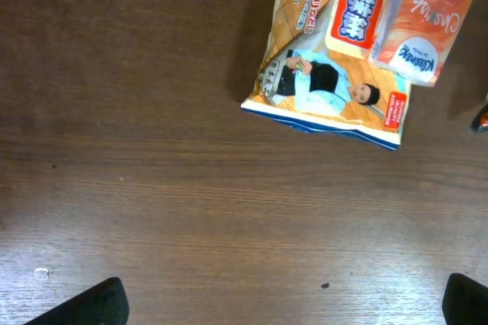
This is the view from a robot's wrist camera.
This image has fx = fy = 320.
Sideways, where's the orange packet at (417, 40) compared to the fingertips? (Unit: mm) -> Right: 92 millimeters.
How far forward along the gripper's pointing direction does the orange packet at (417, 40) sit relative to the gripper's fingertips? (Unit: mm) -> 176 millimeters.
The snack bag at (337, 89), relative to the gripper: left side or right side? -> Right.
Quick check: fingertips to the snack bag at (337, 89), along the approach axis, how far? (Unit: mm) -> 165 millimeters.
Does the hand have to go higher or lower in its camera image to point at the snack bag at (337, 89)? -> Up.
